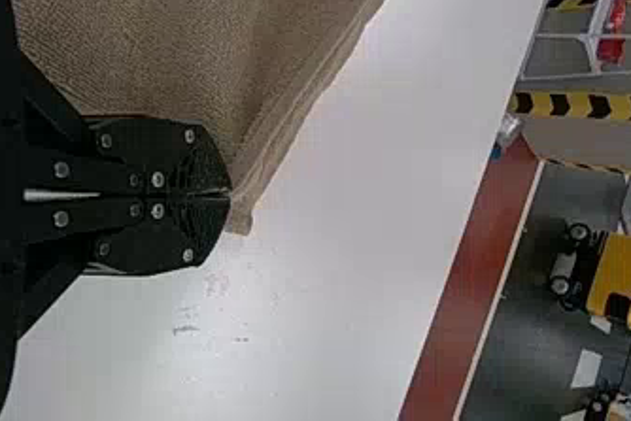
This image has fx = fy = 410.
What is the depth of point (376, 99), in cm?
35.4
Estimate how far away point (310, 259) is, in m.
0.332
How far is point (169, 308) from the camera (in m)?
0.251
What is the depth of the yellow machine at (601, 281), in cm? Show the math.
Real span ≈ 71.0 cm
Edge pixels: (592, 312), (617, 235)
Span in pixels = sqrt((617 - 592)^2 + (312 - 235)^2) = 81 px
Depth = focal length * real span / span in pixels = 410 * 71.0 / 81 = 359.4 cm
